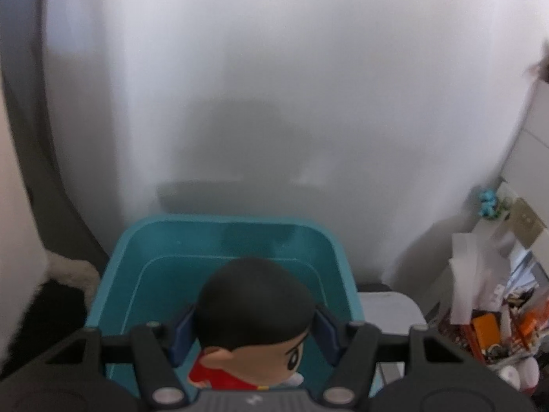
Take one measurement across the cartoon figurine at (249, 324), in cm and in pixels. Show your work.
True span ≈ 5.0 cm
Endpoints: (193, 319), (309, 330)
Apparent span = √((309 - 193)² + (330 - 319)²) = 117 px
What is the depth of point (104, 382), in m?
0.06
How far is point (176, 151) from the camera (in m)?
0.31
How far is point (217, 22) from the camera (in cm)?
22.0
